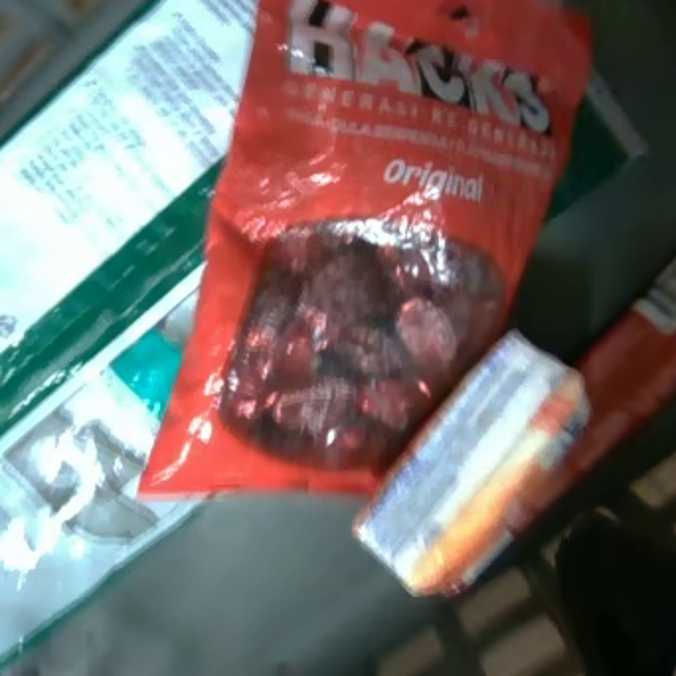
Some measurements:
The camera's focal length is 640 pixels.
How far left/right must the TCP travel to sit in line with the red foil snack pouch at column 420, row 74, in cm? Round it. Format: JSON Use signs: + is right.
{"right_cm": 5}
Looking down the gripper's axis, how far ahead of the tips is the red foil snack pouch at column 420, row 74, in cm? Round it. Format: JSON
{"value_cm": 11}
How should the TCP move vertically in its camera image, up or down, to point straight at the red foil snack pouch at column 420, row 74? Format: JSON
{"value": "up"}
